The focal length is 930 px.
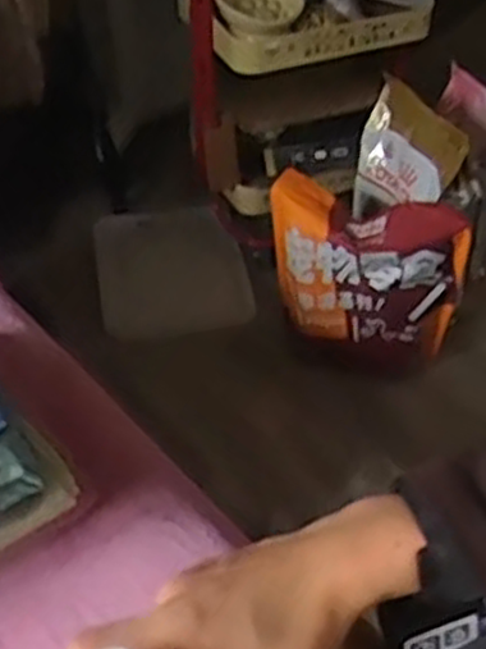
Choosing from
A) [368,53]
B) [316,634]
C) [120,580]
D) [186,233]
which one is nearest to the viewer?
[316,634]

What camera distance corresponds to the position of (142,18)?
1803 mm

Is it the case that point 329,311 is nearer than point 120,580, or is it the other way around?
point 120,580

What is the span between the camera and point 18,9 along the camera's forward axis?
139.0 cm

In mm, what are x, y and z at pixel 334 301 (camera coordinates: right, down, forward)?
(147, -37, 1483)

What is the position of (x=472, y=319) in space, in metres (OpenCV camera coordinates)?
(0.406, -0.009, 1.617)

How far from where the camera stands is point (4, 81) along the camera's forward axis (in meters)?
1.480

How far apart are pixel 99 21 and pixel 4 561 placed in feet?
4.328

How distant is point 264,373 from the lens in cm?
154.4

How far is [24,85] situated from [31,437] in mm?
879

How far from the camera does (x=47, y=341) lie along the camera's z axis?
991 mm

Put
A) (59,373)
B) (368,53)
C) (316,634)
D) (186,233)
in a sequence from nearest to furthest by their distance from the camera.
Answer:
(316,634) → (59,373) → (368,53) → (186,233)

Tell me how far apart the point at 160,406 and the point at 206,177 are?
0.472m

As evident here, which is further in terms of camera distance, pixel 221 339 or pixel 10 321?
pixel 221 339

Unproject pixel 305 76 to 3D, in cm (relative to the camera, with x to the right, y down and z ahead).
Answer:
(10.8, -42.8, 161.3)

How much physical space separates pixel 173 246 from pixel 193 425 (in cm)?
43.6

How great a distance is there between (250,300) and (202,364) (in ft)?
0.522

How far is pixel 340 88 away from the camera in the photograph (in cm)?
164.6

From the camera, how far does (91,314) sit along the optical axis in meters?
1.669

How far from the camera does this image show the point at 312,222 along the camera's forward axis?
4.737ft

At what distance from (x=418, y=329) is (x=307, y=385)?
20.3 centimetres

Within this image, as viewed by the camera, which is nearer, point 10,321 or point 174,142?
point 10,321

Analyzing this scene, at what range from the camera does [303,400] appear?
1484 millimetres
